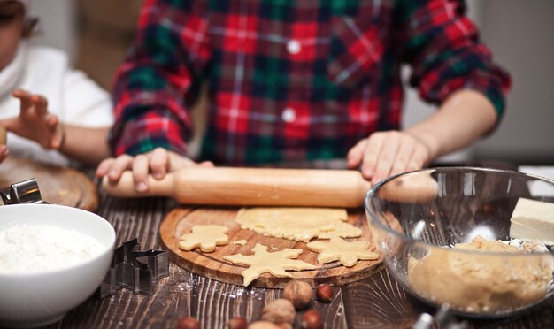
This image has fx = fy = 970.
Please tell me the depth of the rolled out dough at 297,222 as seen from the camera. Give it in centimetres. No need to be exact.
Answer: 113 cm
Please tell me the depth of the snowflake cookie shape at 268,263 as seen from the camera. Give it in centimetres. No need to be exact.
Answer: 102 cm
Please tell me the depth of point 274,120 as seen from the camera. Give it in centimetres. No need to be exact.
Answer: 149 cm
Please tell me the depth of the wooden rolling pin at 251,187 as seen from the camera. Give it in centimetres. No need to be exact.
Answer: 116 cm
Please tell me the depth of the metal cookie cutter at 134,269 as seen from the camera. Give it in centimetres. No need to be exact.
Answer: 98 cm
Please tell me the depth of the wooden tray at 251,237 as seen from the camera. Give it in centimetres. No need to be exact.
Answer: 109 cm
